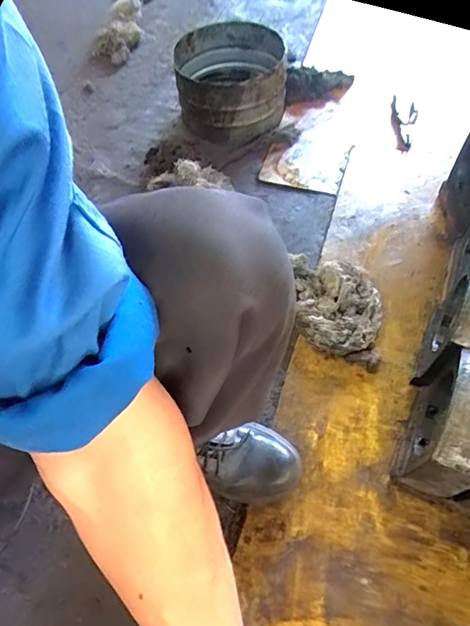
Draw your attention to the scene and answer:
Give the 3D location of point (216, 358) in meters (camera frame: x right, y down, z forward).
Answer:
(-0.011, 0.028, 0.278)

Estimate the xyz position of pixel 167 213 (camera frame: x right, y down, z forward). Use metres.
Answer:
(-0.045, -0.066, 0.300)

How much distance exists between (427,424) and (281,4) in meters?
0.956

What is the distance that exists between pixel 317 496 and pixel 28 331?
1.790ft

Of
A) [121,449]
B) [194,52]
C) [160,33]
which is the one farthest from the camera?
[160,33]

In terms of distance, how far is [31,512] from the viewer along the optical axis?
653mm

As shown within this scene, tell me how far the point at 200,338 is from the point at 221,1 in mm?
1153

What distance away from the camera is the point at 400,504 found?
2.064ft

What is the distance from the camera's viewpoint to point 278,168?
874 millimetres

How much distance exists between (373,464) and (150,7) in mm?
1201

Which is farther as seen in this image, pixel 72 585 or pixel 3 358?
pixel 72 585

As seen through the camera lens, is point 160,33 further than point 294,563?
Yes

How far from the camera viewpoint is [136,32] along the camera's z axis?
1.064m

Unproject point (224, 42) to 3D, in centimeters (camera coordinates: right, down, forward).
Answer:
(-2.0, -53.3, 89.4)

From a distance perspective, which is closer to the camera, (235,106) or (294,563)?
(294,563)

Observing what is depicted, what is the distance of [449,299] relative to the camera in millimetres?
693

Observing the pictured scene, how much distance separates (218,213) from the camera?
27.9 cm

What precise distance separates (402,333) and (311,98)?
1.615ft

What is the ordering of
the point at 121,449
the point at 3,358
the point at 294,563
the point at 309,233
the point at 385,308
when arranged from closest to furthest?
the point at 3,358 < the point at 121,449 < the point at 294,563 < the point at 385,308 < the point at 309,233

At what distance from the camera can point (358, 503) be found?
2.070 ft

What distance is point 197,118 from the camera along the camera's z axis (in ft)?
3.024

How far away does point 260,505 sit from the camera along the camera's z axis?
0.640 meters

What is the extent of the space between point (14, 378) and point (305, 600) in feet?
1.741
